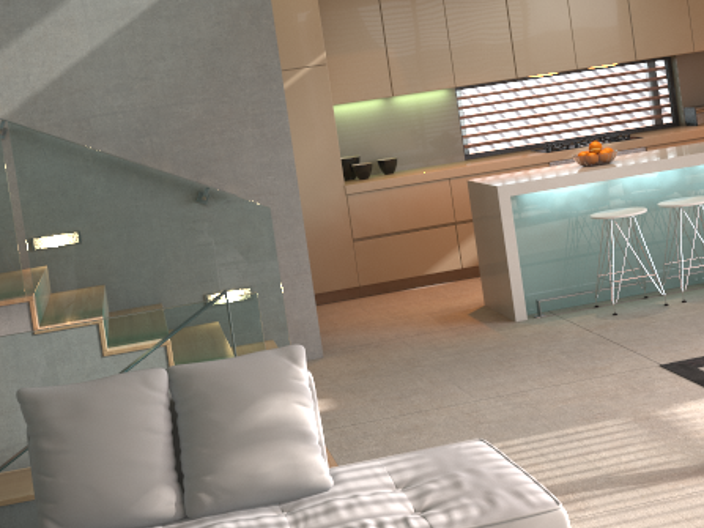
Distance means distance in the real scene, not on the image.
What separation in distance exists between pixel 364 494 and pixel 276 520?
317 millimetres

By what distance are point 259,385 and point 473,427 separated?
88.4 inches

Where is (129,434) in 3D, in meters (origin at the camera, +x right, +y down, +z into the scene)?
(-0.72, 0.54, 4.62)

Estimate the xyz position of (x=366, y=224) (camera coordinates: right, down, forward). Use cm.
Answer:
(11, -31, 1099)

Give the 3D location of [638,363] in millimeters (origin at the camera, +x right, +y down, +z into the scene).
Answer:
(1541, 530, 7497)

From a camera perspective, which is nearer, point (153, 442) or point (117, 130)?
point (153, 442)

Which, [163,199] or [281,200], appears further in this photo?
[281,200]

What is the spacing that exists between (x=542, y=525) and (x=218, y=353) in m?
1.66

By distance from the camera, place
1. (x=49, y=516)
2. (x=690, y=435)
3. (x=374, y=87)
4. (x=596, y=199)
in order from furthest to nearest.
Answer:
(x=374, y=87) → (x=596, y=199) → (x=690, y=435) → (x=49, y=516)

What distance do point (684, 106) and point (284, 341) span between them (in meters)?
5.77

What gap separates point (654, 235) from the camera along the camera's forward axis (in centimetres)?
942

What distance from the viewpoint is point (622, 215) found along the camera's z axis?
880 cm

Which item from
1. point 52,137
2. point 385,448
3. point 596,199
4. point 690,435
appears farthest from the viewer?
point 596,199

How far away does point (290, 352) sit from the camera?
4.78 metres

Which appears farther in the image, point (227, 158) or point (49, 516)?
point (227, 158)

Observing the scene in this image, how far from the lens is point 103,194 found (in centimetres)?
731

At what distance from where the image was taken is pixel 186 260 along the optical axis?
742 cm

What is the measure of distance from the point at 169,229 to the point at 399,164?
14.7ft

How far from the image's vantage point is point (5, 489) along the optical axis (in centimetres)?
528

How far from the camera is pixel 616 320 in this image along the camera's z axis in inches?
342

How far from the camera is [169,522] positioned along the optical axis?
4674 mm

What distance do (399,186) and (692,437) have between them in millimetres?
5272

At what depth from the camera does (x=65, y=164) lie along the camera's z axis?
286 inches
